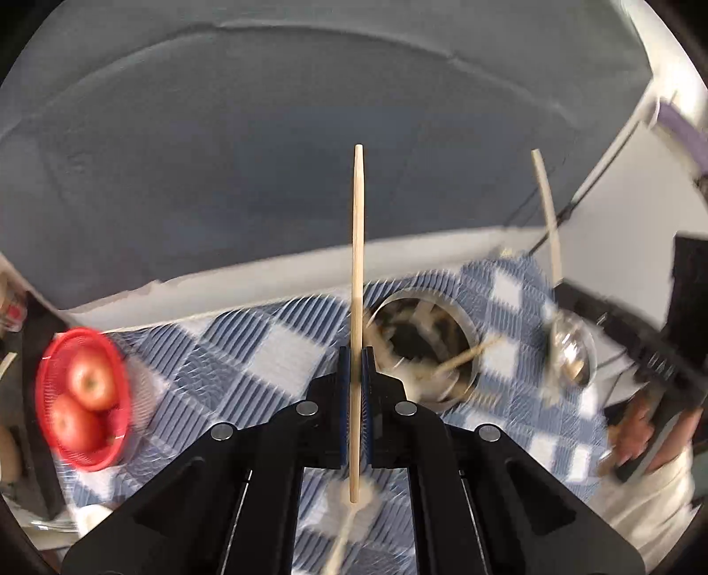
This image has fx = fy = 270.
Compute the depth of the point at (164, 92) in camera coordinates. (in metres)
Close to 0.131 m.
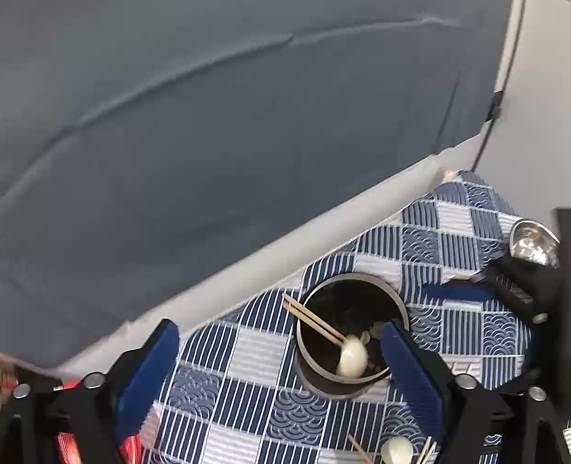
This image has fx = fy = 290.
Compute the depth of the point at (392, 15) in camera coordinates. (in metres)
Close to 0.249 m.
